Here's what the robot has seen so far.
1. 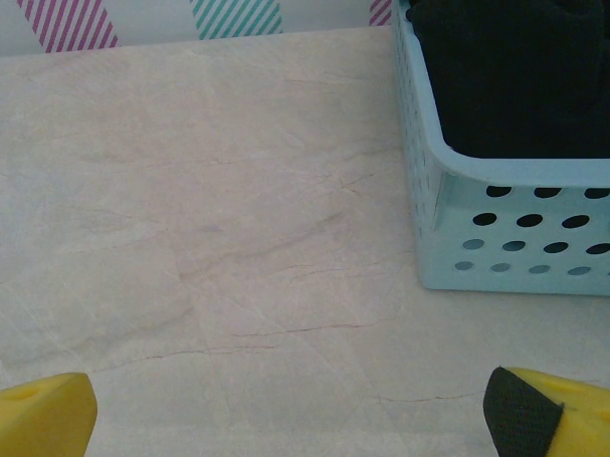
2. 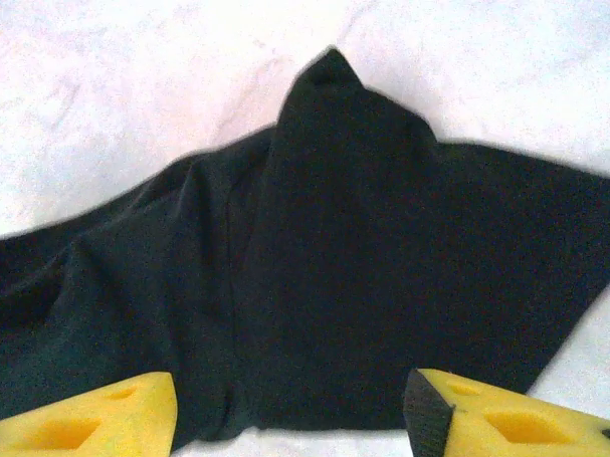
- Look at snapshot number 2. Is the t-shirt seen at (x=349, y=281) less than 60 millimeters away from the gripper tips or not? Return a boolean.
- False
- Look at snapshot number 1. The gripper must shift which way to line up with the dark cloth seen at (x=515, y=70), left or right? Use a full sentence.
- Measured against the claw, the dark cloth seen at (x=515, y=70) lies right.
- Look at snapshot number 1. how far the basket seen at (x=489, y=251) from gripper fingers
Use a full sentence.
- The gap from the gripper tips to the basket seen at (x=489, y=251) is around 106 millimeters.
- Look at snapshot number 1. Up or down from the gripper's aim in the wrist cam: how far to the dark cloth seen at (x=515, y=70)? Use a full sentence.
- Looking through the wrist camera, the vertical separation between the gripper's forward line and the dark cloth seen at (x=515, y=70) is 65 millimeters up.
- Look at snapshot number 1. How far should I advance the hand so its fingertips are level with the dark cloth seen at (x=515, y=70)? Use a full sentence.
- Along the gripper's pointing direction, the dark cloth seen at (x=515, y=70) lies ahead of the fingertips by 97 millimeters.
